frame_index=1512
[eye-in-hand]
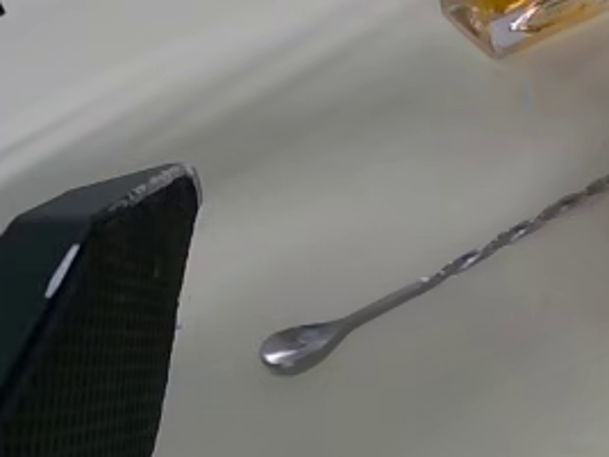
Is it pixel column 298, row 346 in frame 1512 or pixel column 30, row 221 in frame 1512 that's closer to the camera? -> pixel column 30, row 221 in frame 1512
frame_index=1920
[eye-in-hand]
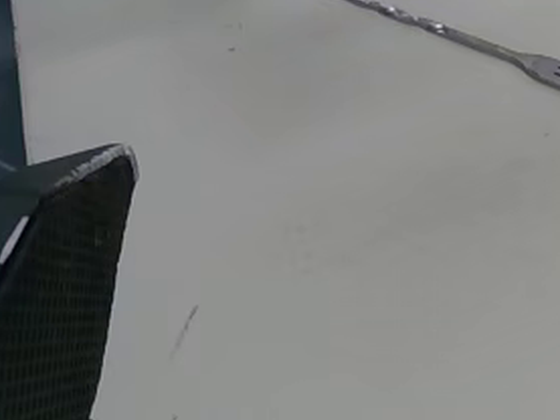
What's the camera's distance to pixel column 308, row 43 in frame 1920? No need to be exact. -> 0.32m
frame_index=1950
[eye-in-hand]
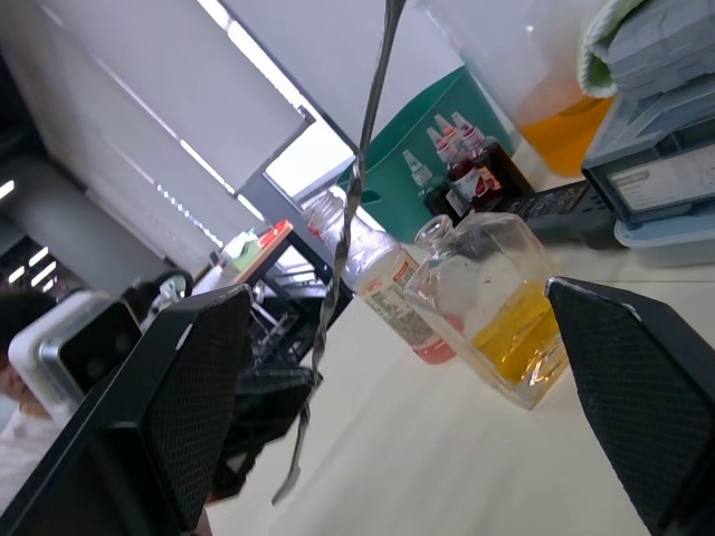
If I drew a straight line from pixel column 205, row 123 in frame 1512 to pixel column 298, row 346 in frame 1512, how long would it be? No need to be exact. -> 0.14m
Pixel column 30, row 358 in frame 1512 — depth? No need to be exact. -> 0.07m
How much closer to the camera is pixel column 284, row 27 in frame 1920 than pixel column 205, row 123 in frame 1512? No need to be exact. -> 0.08m
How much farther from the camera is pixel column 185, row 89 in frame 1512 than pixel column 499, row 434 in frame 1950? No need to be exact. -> 0.12m
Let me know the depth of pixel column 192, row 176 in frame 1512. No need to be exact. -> 0.10m
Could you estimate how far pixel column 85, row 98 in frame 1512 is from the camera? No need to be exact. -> 0.44m
